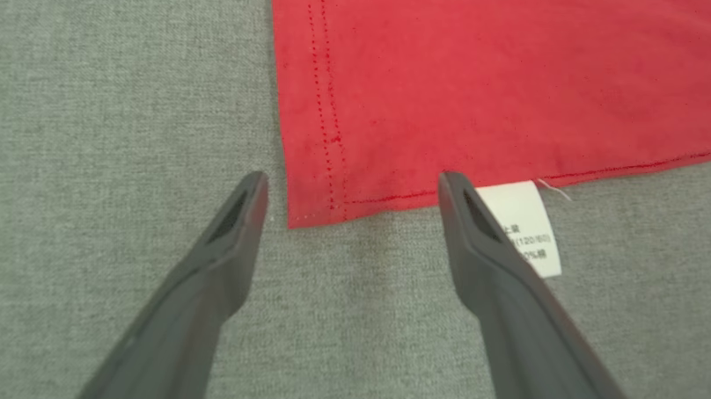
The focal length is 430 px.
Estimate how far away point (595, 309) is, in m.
0.139
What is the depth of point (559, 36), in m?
0.168
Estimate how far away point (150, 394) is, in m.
0.058
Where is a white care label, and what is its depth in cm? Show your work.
Position in the image: (531, 235)
Edges: (503, 185), (562, 268)
Apparent size = sqrt((562 - 503)^2 + (268 - 185)^2) = 102 px
Physical size ≈ 3.3 cm
Depth = focal length * physical size / apparent size = 430 * 3.3 / 102 = 13.9 cm
